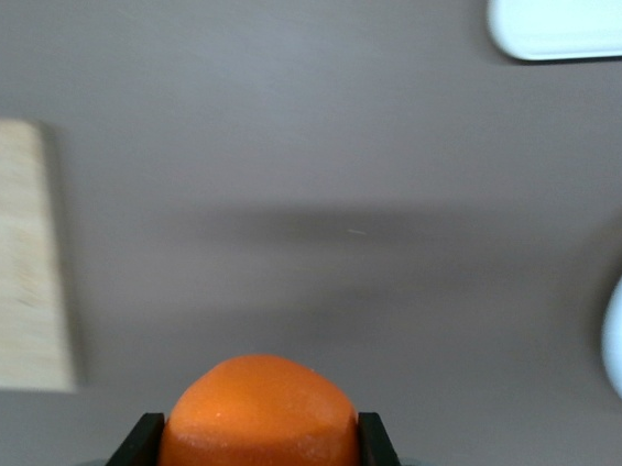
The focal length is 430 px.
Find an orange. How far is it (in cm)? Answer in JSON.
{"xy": [258, 450], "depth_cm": 12.3}
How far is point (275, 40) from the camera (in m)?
0.31
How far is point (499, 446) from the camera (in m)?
0.42
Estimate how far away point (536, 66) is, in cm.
31.4
